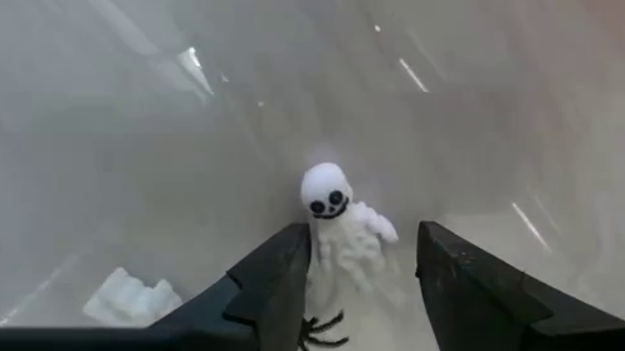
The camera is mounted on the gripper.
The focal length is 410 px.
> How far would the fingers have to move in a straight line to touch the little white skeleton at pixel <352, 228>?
Looks like 0.3 inches.
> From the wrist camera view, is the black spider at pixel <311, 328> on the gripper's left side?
yes
